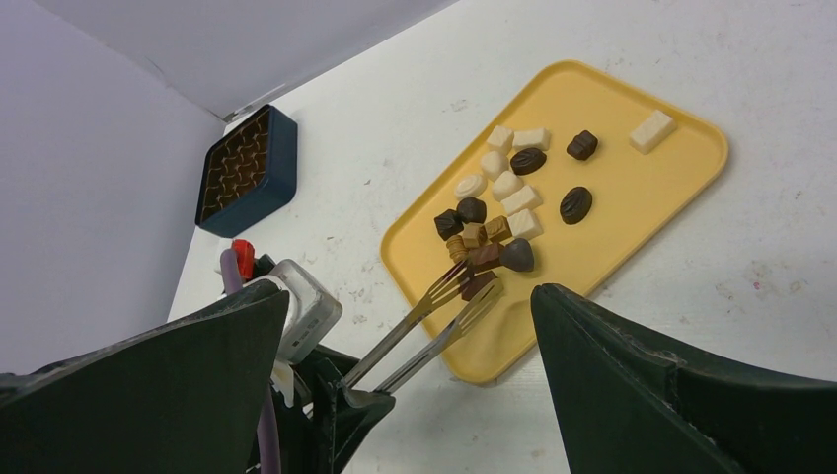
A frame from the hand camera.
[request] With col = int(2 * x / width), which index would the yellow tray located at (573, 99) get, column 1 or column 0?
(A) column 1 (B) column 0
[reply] A
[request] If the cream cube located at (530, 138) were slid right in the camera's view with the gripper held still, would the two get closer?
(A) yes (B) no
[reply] B
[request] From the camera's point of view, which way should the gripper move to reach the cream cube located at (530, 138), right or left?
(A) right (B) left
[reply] A
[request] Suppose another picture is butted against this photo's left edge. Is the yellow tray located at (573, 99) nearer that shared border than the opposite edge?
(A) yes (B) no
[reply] B
